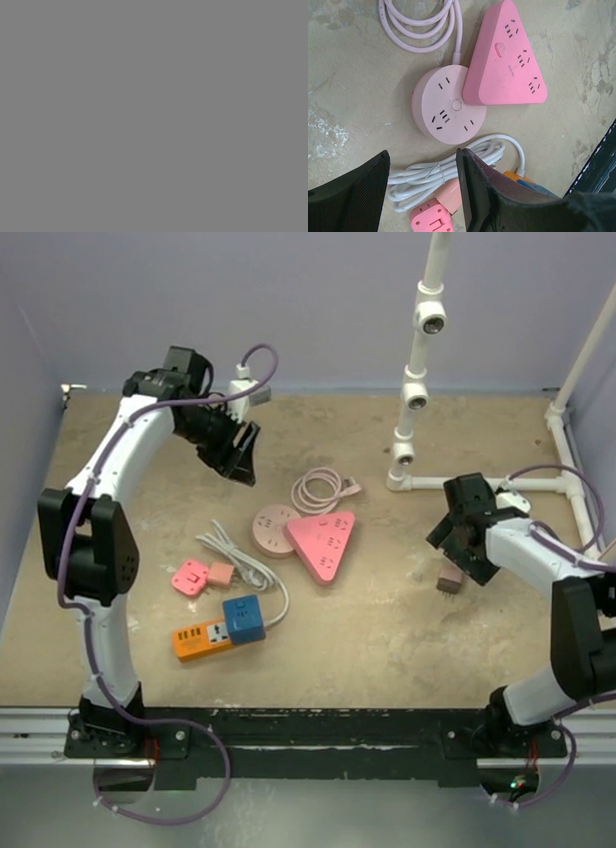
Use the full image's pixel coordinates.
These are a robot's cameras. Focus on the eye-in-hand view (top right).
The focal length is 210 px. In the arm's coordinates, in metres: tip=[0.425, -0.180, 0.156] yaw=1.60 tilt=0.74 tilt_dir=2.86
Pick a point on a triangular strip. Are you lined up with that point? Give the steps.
Triangular strip: at (506, 63)
Spot straight below the gripper: (402, 121)
Offset right in the image ≈ 0.123 m
Offset up in the image ≈ 0.074 m
Image right, in the arm's axes = (cos(yaw), sin(yaw)) = (cos(1.60), sin(1.60)) = (-0.029, 1.000)
Image up, in the arm's axes = (-sin(yaw), cos(yaw)) = (-1.000, -0.029)
Move = offset right × image right + offset up × image up = 0.123 × (-0.029, 1.000) + 0.074 × (-1.000, -0.029) = (-0.078, 0.121) m
New position = tip + move = (0.425, -0.180) + (-0.078, 0.121) = (0.347, -0.059) m
Distance to move = √((-0.078)² + 0.121²) = 0.144 m
Lined up (within 0.02 m)? 0.144 ≥ 0.02, so no
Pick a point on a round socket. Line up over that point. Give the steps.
Round socket: at (449, 107)
Spot straight below the gripper: (402, 121)
Offset right in the image ≈ 0.053 m
Offset up in the image ≈ 0.021 m
Image right, in the arm's axes = (cos(yaw), sin(yaw)) = (cos(1.60), sin(1.60)) = (-0.029, 1.000)
Image up, in the arm's axes = (-sin(yaw), cos(yaw)) = (-1.000, -0.029)
Move = offset right × image right + offset up × image up = 0.053 × (-0.029, 1.000) + 0.021 × (-1.000, -0.029) = (-0.023, 0.052) m
New position = tip + move = (0.425, -0.180) + (-0.023, 0.052) = (0.402, -0.128) m
Distance to move = √((-0.023)² + 0.052²) = 0.057 m
Already lined up (within 0.02 m)? 0.057 ≥ 0.02, so no
